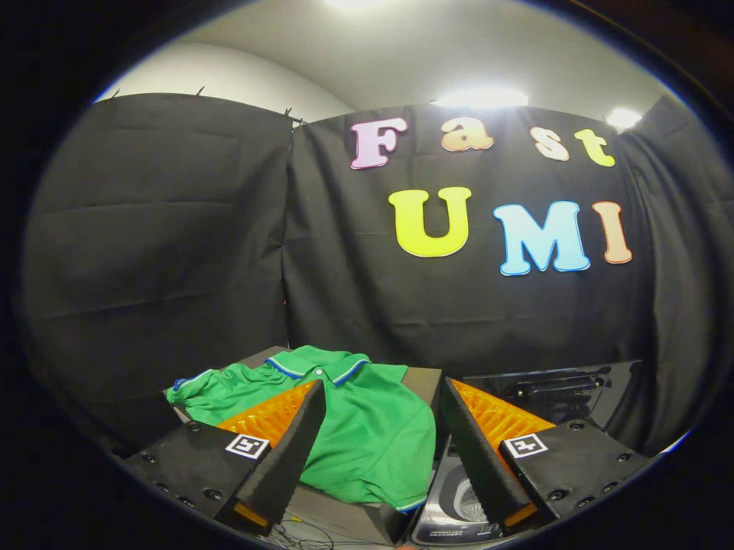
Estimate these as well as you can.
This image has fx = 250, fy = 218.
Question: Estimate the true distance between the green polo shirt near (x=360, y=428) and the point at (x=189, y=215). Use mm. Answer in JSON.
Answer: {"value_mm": 889}

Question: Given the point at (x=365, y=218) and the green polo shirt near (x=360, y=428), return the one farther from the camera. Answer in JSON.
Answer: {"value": "point at (x=365, y=218)"}

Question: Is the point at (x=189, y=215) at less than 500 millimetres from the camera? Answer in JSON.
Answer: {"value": false}

